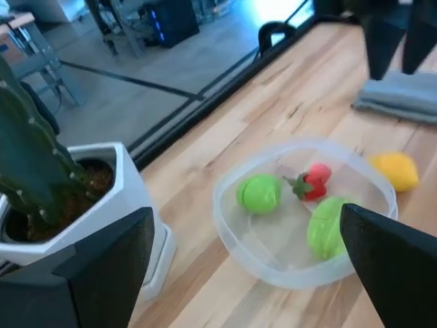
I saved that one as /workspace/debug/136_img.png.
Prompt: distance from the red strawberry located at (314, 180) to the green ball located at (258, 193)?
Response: distance from the red strawberry located at (314, 180) to the green ball located at (258, 193) is roughly 0.070 metres

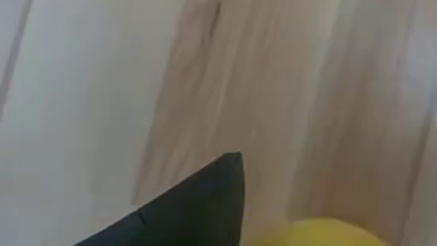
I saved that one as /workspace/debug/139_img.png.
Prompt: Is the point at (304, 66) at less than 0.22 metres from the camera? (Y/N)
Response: Y

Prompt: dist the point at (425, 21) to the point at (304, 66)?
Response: Going straight from the point at (425, 21) to the point at (304, 66) covers 0.038 metres.

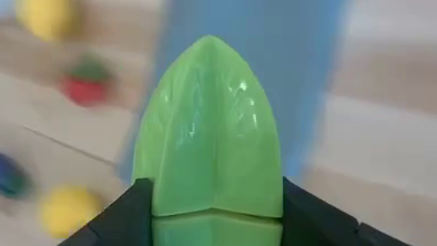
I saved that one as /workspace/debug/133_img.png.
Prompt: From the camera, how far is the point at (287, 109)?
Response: Relative to the camera, the point at (287, 109) sits at a depth of 0.220 metres.

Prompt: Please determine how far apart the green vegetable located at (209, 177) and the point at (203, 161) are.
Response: Taking depth into account, the green vegetable located at (209, 177) and the point at (203, 161) are 0.005 metres apart.

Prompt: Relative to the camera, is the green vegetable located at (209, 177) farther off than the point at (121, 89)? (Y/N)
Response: N

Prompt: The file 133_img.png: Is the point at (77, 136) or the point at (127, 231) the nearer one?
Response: Comparing the point at (77, 136) and the point at (127, 231), the smaller distance from the camera belongs to the point at (127, 231).

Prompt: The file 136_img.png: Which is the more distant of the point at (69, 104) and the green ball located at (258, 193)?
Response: Between the point at (69, 104) and the green ball located at (258, 193), the object deeper in the scene is the point at (69, 104).

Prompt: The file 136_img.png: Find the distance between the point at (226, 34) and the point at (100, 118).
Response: distance from the point at (226, 34) to the point at (100, 118) is roughly 1.827 metres

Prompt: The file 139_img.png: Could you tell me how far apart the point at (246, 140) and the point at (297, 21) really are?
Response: The point at (246, 140) and the point at (297, 21) are 0.037 metres apart.

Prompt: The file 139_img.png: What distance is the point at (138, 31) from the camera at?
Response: In camera coordinates, the point at (138, 31) has a depth of 0.139 metres.

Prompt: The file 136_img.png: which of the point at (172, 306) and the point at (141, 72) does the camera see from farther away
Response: Between the point at (172, 306) and the point at (141, 72), the object deeper in the scene is the point at (141, 72).

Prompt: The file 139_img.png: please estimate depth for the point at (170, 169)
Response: Relative to the camera, the point at (170, 169) sits at a depth of 0.139 metres.

